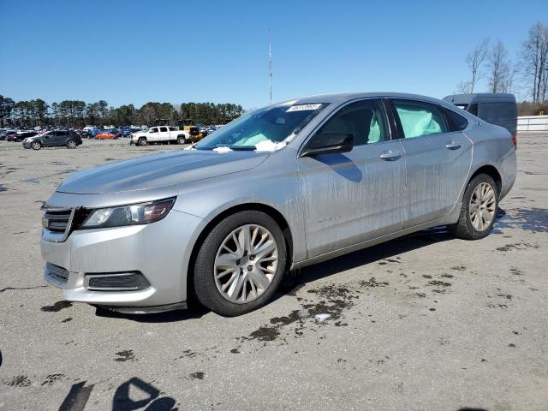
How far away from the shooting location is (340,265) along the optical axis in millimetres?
4184

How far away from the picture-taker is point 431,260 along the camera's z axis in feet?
13.9

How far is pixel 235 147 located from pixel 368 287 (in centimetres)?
160

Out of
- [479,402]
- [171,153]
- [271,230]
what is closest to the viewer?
[479,402]

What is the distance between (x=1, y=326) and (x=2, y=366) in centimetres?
64

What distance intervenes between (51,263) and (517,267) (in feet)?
12.5

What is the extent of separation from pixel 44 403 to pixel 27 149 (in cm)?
3930

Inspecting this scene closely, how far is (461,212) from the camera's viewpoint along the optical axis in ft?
15.1

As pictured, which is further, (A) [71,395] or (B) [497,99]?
(B) [497,99]

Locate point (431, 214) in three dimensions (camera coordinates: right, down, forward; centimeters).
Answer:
(151, 9, 424)

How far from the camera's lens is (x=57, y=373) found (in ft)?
8.23

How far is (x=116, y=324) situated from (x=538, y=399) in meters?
2.56

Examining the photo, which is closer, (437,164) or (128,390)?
(128,390)

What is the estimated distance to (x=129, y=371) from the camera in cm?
250

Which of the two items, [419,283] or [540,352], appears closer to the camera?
[540,352]

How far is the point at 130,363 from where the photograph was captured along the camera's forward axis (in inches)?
102

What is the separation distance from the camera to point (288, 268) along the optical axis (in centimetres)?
344

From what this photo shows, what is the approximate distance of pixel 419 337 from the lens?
2.76m

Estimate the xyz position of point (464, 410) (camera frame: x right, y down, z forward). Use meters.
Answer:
(0.89, 0.96, 2.07)

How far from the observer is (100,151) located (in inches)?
1177

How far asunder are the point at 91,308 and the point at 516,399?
113 inches

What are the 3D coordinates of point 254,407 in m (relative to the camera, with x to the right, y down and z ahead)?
(-0.09, 0.98, 2.15)

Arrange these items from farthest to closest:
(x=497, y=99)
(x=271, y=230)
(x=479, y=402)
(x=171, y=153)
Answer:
(x=497, y=99) > (x=171, y=153) > (x=271, y=230) > (x=479, y=402)
